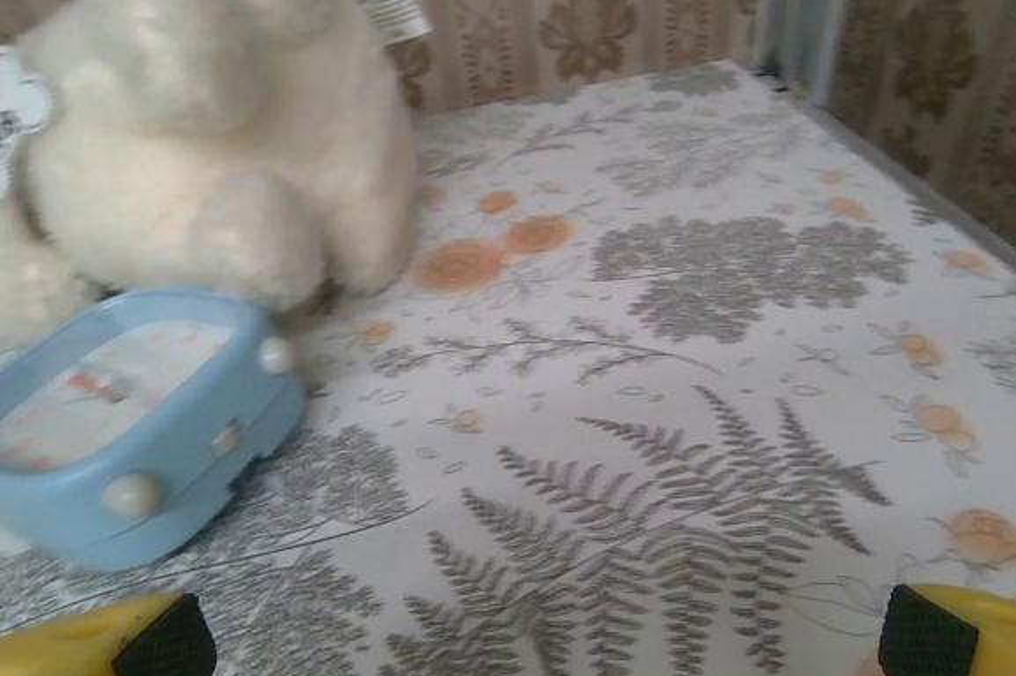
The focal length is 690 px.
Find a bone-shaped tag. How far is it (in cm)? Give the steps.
Pixel: (16, 104)
Endpoints: (12, 48), (12, 182)
Span in the image = 182 − 48 = 134 px
Physical span ≈ 4.6 cm
Depth = focal length × physical span / span in the image = 690 × 4.6 / 134 = 23.7 cm
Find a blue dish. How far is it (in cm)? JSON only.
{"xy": [118, 479], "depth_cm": 17.9}
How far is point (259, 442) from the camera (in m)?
0.216
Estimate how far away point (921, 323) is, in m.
0.257
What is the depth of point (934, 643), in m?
0.083
